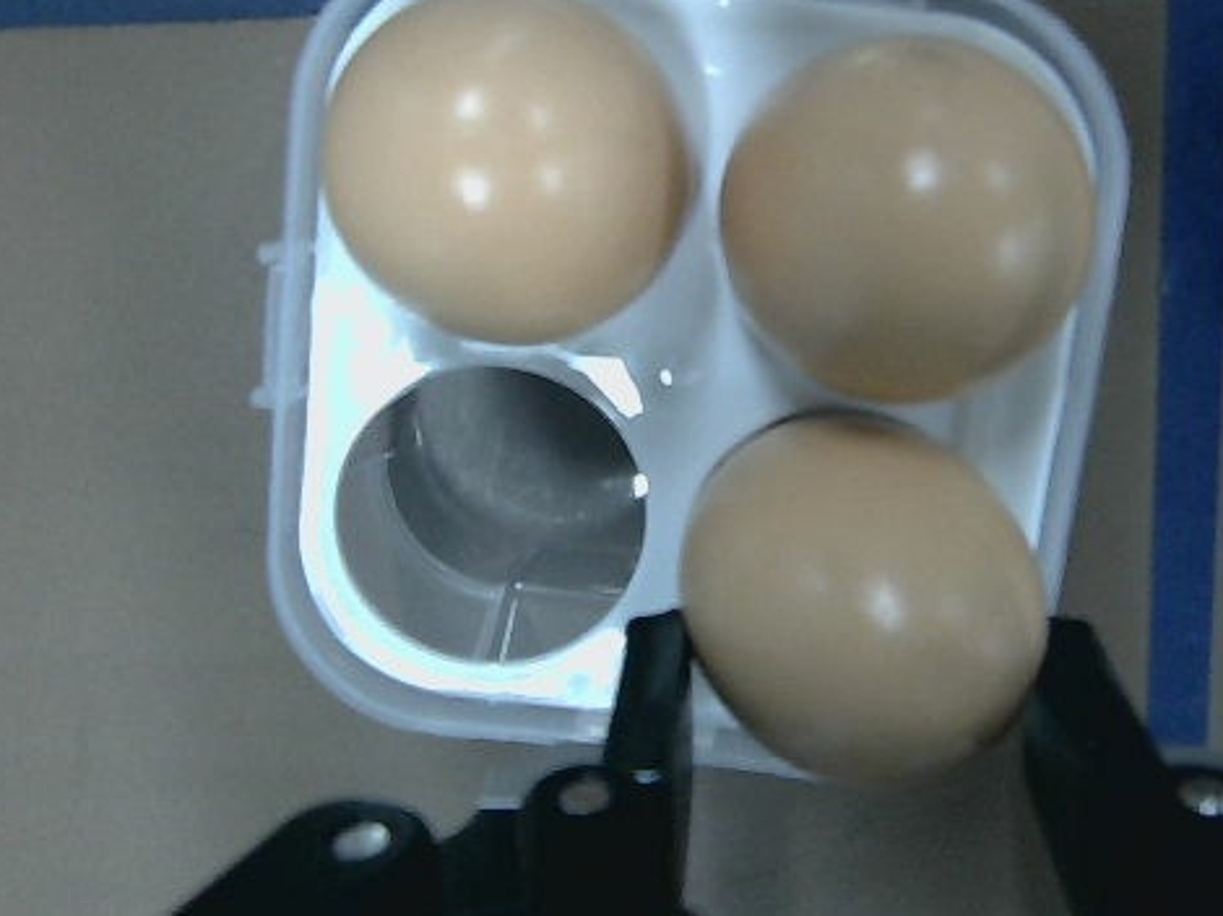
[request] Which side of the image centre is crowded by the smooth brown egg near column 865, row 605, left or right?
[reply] Right
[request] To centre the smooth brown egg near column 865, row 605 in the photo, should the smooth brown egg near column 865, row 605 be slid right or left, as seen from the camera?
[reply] Left
